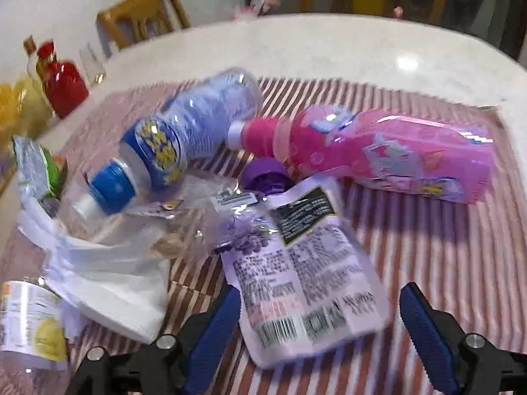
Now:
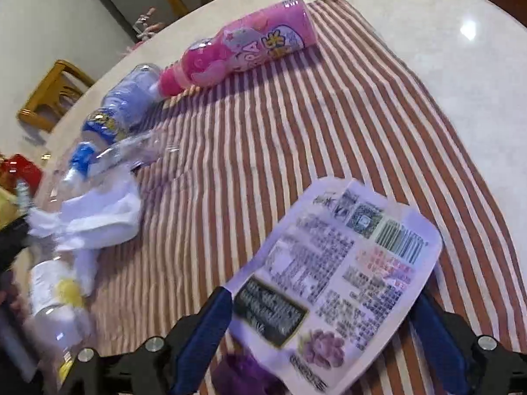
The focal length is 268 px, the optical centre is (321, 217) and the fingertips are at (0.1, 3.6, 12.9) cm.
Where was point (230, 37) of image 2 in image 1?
[381, 152]
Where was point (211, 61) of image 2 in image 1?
[336, 166]
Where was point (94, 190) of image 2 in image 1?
[106, 247]
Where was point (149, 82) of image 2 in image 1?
[237, 108]
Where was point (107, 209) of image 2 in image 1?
[116, 288]
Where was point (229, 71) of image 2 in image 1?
[348, 176]
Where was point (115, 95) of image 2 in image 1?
[187, 106]
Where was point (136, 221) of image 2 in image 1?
[150, 330]
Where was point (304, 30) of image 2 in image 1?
[474, 194]
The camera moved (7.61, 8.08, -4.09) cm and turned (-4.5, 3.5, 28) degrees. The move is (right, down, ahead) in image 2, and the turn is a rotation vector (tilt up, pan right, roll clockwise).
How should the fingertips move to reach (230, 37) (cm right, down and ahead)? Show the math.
Match in image 1: (381, 152)
Lens distortion: too large to triangulate
Depth: about 18.4 cm
Right of the camera: about -7.8 cm
Down from the camera: about -15.6 cm
Offset = (right, down, depth) - fingertips = (-7.8, -15.6, 18.4) - (0.1, 3.6, 12.9) = (-7.9, -19.2, 5.5) cm
Would closing now pinch that exact spot? no
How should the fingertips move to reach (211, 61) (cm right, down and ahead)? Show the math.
Match in image 1: (336, 166)
Lens distortion: too large to triangulate
Depth: about 19.3 cm
Right of the camera: about -9.6 cm
Down from the camera: about -13.8 cm
Offset = (right, down, depth) - fingertips = (-9.6, -13.8, 19.3) - (0.1, 3.6, 12.9) = (-9.7, -17.4, 6.4) cm
Would closing now pinch that exact spot? no
